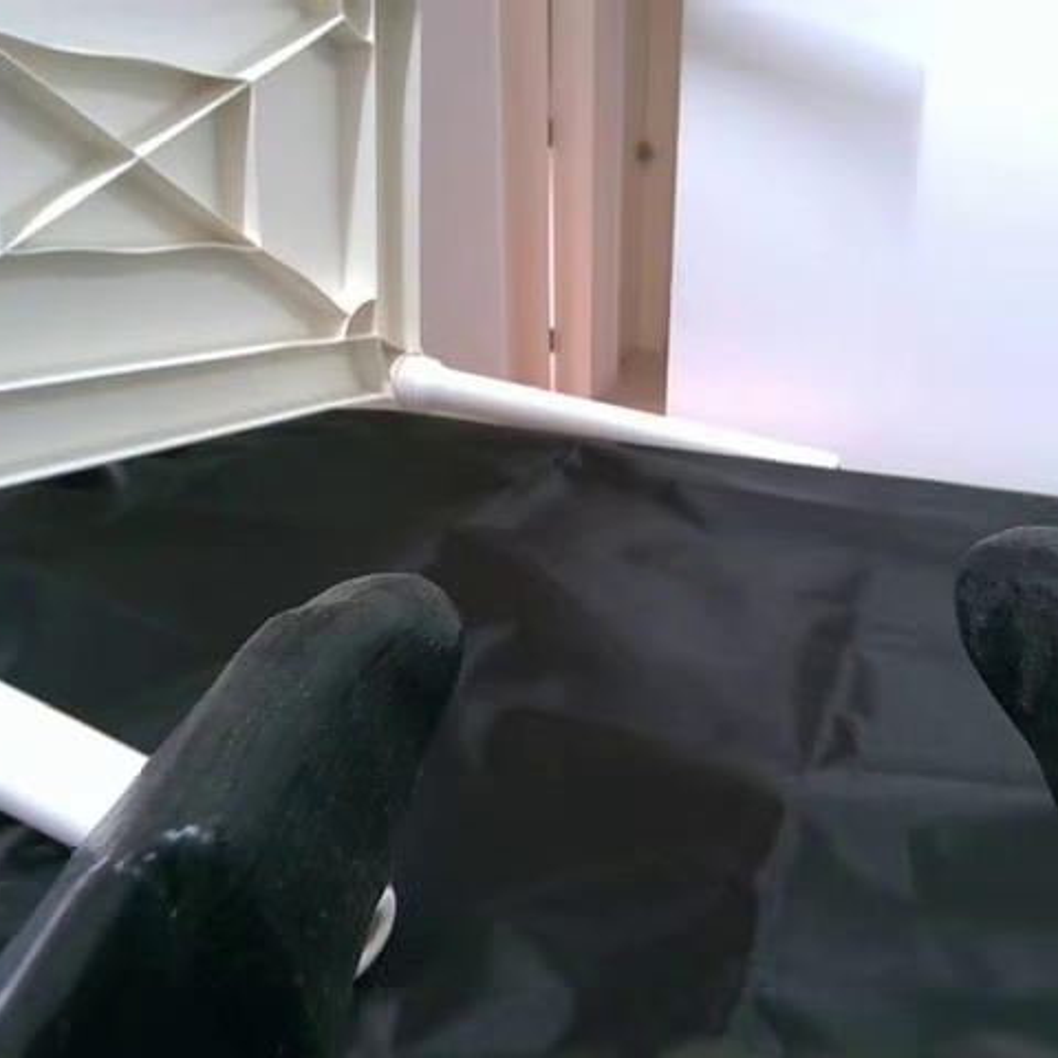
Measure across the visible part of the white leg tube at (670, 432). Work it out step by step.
Physical size ≈ 36.9 cm
Edges: (393, 377), (838, 466)
Size in pixels = √((838 - 393)² + (466 - 377)²) = 454 px
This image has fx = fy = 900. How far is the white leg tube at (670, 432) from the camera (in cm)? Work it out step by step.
Depth = focal length · physical size / size in pixels = 900 · 36.9 / 454 = 73.1 cm
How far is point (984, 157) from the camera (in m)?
0.630
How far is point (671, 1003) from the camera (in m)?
0.231
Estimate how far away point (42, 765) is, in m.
0.260
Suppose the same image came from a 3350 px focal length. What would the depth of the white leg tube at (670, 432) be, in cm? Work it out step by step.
Depth = focal length · physical size / size in pixels = 3350 · 36.9 / 454 = 272.3 cm
